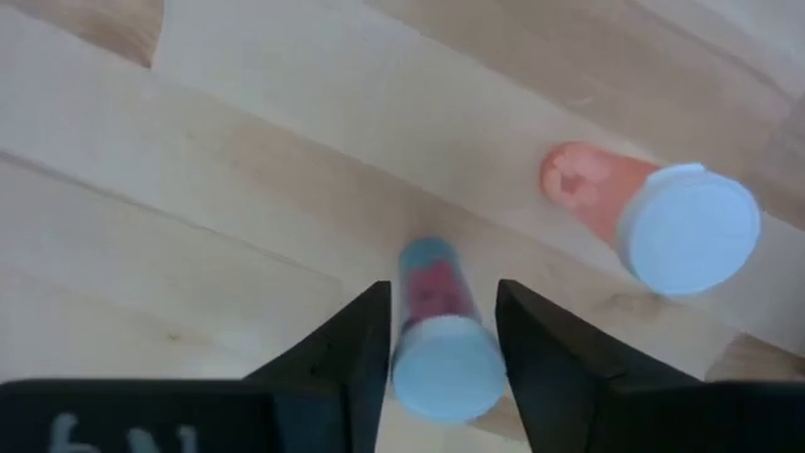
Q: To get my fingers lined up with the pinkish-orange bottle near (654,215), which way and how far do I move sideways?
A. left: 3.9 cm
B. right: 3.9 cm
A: B
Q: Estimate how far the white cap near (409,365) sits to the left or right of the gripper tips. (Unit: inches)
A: Left: 0.4 in.
